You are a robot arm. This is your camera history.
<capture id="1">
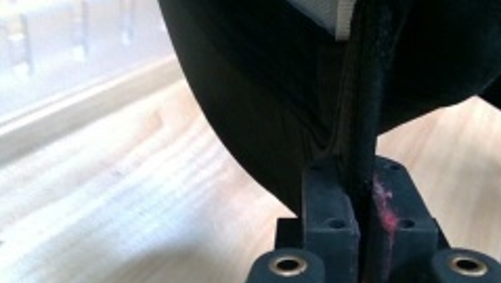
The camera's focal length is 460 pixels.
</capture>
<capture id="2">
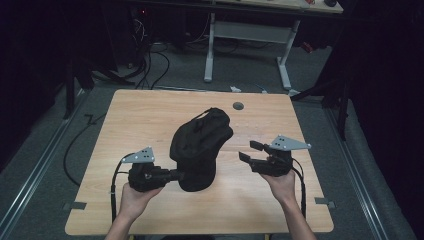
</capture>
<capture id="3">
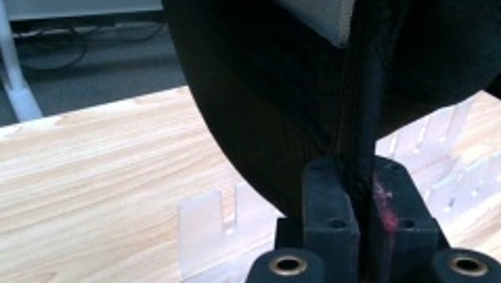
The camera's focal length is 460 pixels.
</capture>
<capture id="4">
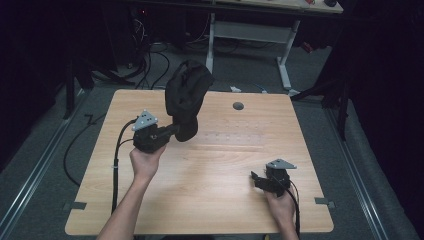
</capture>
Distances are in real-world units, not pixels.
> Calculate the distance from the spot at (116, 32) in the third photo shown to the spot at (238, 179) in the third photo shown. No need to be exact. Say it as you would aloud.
One hundred ninety centimetres.
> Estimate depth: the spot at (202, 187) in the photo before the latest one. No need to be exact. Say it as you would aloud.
Thirty-seven centimetres.
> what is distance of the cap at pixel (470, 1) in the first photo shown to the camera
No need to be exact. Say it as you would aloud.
Eight centimetres.
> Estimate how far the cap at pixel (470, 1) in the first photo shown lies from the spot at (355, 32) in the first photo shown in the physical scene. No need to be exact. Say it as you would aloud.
Two centimetres.
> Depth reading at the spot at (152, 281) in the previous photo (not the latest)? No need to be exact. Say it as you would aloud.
Twenty-nine centimetres.
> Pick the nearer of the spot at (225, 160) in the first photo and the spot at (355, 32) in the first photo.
The spot at (355, 32) in the first photo.
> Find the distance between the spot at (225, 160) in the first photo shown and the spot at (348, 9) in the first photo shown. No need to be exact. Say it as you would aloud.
Twenty-three centimetres.
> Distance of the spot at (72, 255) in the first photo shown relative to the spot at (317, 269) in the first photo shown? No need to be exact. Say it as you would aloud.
Twenty centimetres.
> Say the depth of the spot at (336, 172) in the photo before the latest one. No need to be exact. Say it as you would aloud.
Ten centimetres.
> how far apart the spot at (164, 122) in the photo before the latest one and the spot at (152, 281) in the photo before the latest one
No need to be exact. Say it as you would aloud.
Eighteen centimetres.
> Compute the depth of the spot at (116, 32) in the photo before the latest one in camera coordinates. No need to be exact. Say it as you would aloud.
Two hundred eleven centimetres.
